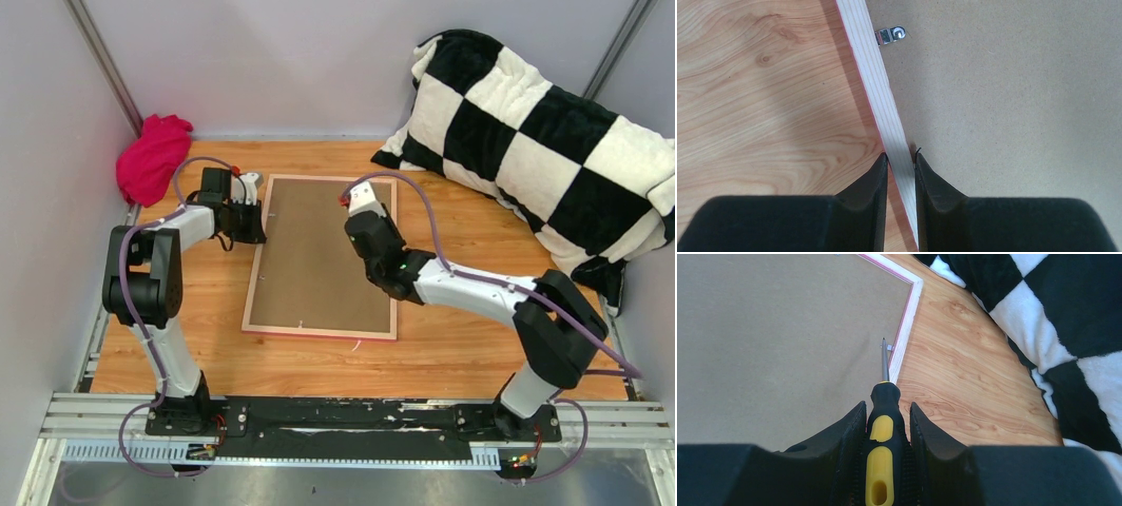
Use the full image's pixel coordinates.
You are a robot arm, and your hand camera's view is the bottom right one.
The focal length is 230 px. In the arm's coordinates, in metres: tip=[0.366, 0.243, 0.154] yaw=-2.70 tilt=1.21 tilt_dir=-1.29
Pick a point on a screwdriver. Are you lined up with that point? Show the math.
Screwdriver: pixel (880, 464)
Going straight down, the gripper lands at: (888, 408)
Error right in the picture ≈ -0.018 m
Error up in the picture ≈ -0.033 m
Picture right, in the arm's axes = (cos(yaw), sin(yaw)) = (cos(-2.70), sin(-2.70)) = (-0.904, -0.427)
Picture up, in the arm's axes = (-sin(yaw), cos(yaw)) = (0.427, -0.904)
Move = error right · picture right + error up · picture up = -0.018 · (-0.904, -0.427) + (-0.033) · (0.427, -0.904) = (0.002, 0.038) m
Target = tip + move = (0.366, 0.243) + (0.002, 0.038) = (0.368, 0.281) m
Length of the move = √(0.002² + 0.038²) = 0.038 m
Lined up (within 0.02 m)? 0.038 ≥ 0.02, so no
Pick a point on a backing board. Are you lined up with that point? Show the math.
Backing board: pixel (781, 333)
Going straight down, the gripper lands at: (888, 408)
Error right in the picture ≈ -0.084 m
Error up in the picture ≈ 0.095 m
Picture right, in the arm's axes = (cos(yaw), sin(yaw)) = (cos(-2.70), sin(-2.70)) = (-0.904, -0.427)
Picture up, in the arm's axes = (-sin(yaw), cos(yaw)) = (0.427, -0.904)
Move = error right · picture right + error up · picture up = -0.084 · (-0.904, -0.427) + 0.095 · (0.427, -0.904) = (0.117, -0.050) m
Target = tip + move = (0.366, 0.243) + (0.117, -0.050) = (0.483, 0.193) m
Length of the move = √(0.117² + (-0.050)²) = 0.127 m
Lined up (within 0.02 m)? 0.127 ≥ 0.02, so no
